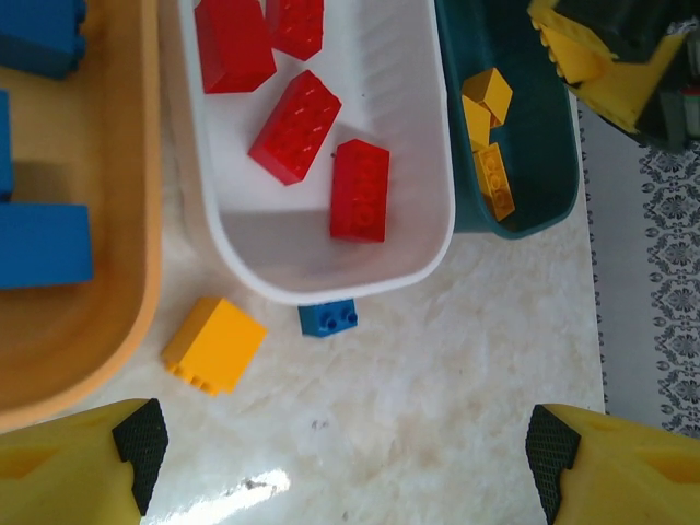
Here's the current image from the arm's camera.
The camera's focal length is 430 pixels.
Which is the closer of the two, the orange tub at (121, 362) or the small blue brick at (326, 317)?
The orange tub
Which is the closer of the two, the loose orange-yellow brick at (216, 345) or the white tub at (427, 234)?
The loose orange-yellow brick
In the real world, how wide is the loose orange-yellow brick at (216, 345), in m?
0.043 meters
